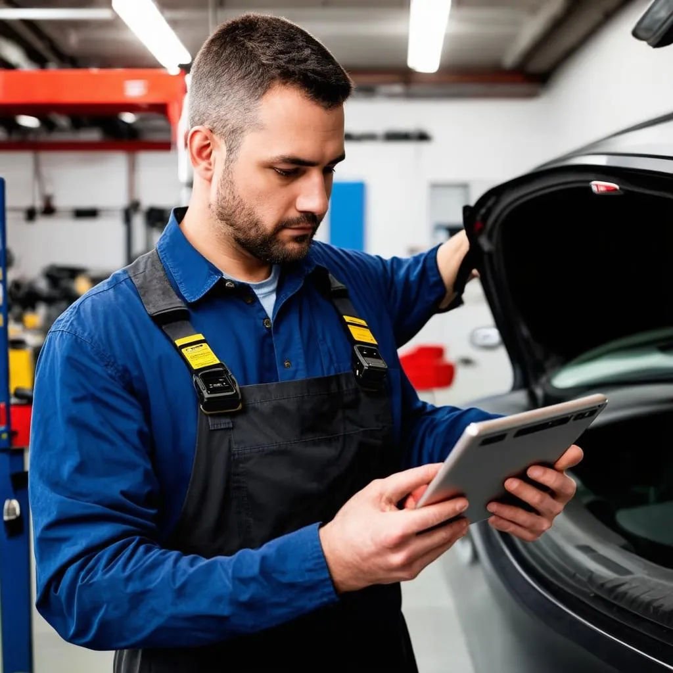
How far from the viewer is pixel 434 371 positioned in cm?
541

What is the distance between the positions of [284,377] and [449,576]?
1478 millimetres

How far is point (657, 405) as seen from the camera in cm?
227

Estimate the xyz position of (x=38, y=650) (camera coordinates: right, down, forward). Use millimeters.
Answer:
(-1272, 1342, 3045)

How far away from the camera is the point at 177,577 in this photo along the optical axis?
40.8 inches

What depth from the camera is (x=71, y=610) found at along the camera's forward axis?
1.06 metres

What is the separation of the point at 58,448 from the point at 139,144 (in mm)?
10680

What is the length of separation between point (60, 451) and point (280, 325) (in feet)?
1.49

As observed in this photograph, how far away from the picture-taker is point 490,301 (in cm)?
219

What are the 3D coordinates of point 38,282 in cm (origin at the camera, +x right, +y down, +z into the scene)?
(-457, -82, 1095)

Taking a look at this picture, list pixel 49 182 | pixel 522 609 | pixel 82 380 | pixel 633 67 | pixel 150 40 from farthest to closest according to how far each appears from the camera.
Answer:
1. pixel 49 182
2. pixel 633 67
3. pixel 150 40
4. pixel 522 609
5. pixel 82 380

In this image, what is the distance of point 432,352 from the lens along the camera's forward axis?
544 cm

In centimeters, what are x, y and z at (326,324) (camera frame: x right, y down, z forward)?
(-2, -2, 143)

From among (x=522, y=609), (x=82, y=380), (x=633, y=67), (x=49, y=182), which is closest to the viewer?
(x=82, y=380)

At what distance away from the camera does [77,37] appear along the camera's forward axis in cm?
855

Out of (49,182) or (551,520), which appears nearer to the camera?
(551,520)

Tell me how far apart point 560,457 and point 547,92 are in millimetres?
9227

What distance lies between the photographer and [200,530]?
121 cm

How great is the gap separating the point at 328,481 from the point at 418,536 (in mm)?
296

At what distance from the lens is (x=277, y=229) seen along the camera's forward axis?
1.33 metres

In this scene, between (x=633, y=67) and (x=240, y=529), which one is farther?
(x=633, y=67)

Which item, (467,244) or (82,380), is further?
(467,244)

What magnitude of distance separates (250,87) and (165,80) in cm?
422
